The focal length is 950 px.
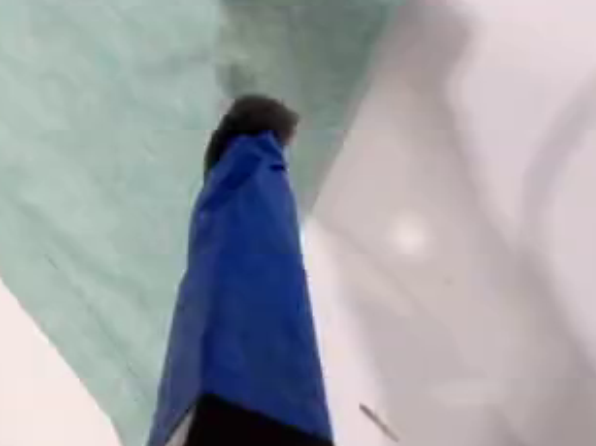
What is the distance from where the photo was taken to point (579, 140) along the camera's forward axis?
26.5cm

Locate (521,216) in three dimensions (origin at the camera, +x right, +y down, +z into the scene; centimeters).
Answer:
(6.3, -0.2, 27.7)

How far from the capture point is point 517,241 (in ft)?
0.92

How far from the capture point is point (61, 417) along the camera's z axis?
0.38 metres

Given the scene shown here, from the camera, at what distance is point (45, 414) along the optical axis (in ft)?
1.25

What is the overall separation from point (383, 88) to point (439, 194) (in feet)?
0.12

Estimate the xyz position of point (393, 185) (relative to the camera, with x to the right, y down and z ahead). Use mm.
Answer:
(28, -11, 286)

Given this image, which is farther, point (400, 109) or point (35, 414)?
point (35, 414)

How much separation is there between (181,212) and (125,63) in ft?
0.17

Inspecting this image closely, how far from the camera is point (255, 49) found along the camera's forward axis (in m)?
0.28

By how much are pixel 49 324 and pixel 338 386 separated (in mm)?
123

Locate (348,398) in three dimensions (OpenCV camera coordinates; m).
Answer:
(0.016, 0.057, 0.312)

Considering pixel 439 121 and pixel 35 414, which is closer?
pixel 439 121

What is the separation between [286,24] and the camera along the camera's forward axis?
278mm

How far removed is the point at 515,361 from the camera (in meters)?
0.29

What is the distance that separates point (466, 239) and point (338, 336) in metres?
0.05

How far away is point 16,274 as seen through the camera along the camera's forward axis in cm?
36.2

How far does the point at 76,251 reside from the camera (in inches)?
13.56

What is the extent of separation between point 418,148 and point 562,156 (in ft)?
0.13
